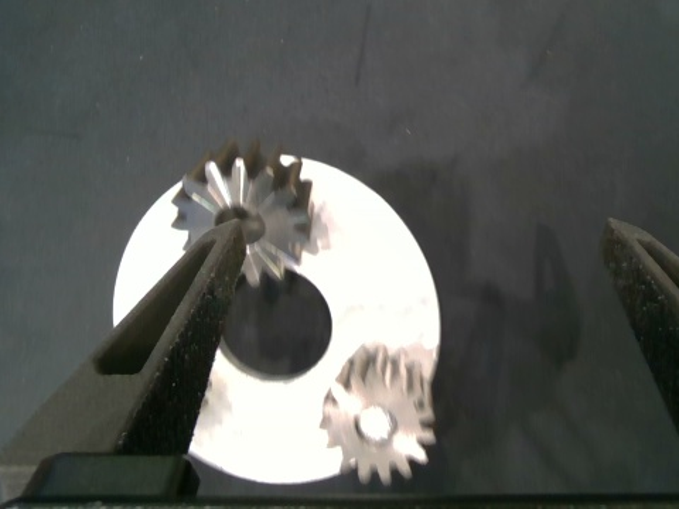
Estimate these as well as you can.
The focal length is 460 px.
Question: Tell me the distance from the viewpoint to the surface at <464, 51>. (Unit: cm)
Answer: ~17.9 centimetres

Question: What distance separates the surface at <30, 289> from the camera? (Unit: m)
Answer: ~0.217 metres

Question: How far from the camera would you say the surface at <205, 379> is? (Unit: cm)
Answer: ~10.2 centimetres

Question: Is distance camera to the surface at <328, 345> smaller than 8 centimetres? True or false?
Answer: false

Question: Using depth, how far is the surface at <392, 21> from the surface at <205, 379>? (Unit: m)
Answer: ~0.153 metres

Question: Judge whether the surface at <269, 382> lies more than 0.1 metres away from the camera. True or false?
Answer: true

